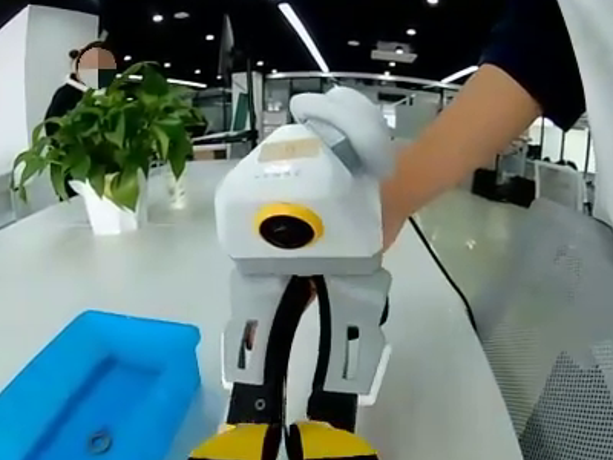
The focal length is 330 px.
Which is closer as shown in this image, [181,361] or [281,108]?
[181,361]

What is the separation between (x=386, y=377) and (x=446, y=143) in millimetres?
195

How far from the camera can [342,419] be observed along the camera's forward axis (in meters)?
0.13

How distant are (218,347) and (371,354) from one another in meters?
0.18

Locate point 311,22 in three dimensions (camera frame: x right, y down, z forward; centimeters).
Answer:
(14.4, -309.4, 409.1)

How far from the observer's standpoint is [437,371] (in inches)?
9.86

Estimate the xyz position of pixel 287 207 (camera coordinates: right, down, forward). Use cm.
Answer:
(-0.7, -0.9, 12.3)

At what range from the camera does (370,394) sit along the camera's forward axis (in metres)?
0.13

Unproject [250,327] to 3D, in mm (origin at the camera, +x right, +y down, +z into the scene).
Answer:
(-29, 50, 160)

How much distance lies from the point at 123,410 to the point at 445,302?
1.178 feet

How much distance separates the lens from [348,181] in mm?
129

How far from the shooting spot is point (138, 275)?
41.1 cm

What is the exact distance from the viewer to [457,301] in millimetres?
364

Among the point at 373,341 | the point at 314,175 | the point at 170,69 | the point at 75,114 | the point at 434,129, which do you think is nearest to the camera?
the point at 314,175

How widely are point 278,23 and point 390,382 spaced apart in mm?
4974

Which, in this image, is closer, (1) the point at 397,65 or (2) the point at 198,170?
(2) the point at 198,170

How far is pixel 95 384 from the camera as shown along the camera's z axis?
0.692 feet

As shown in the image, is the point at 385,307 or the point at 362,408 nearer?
the point at 385,307

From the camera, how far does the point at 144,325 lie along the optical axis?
0.22m

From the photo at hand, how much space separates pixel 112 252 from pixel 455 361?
54.0 centimetres

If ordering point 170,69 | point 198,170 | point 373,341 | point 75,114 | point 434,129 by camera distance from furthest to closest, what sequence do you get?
point 170,69, point 198,170, point 75,114, point 434,129, point 373,341

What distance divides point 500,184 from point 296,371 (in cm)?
543.6

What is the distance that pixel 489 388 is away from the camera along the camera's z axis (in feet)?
0.74
